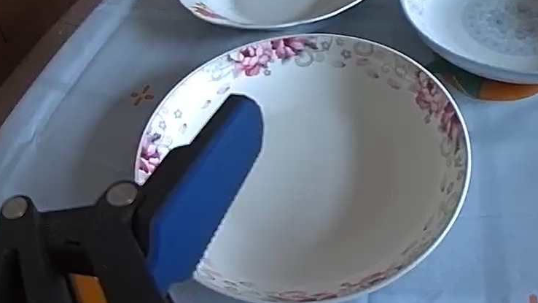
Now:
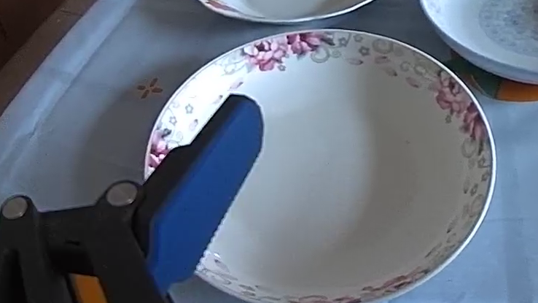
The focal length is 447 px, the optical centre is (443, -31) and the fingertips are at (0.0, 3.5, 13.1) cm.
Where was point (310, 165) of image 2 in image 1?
[293, 165]
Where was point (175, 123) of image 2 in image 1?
[165, 127]
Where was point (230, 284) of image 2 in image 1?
[215, 280]
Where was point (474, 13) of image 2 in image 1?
[458, 14]
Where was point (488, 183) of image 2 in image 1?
[463, 181]
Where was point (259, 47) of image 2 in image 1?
[244, 53]
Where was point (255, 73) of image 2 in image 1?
[241, 78]
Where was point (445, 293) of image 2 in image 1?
[422, 289]
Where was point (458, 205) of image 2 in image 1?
[435, 203]
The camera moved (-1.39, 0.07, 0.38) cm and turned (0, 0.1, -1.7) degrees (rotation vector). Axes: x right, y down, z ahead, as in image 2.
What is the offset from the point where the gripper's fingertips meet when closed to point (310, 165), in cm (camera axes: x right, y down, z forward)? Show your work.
Same point in image 1: (293, 165)
Lens distortion: too large to triangulate
Depth by eye ~ 20.9 cm
Right of the camera ~ -6.9 cm
Down from the camera ~ 10.1 cm
Offset = (right, down, depth) - fingertips = (-6.9, 10.1, 20.9) - (0.0, 3.5, 13.1) = (-6.9, 6.6, 7.8) cm
Between the fingers? no
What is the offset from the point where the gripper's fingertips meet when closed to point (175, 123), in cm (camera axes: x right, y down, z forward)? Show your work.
Same point in image 1: (165, 127)
Lens distortion: too large to triangulate
Depth by eye ~ 19.3 cm
Right of the camera ~ -14.0 cm
Down from the camera ~ 8.0 cm
Offset = (right, down, depth) - fingertips = (-14.0, 8.0, 19.3) - (0.0, 3.5, 13.1) = (-14.0, 4.5, 6.2) cm
Between the fingers? no
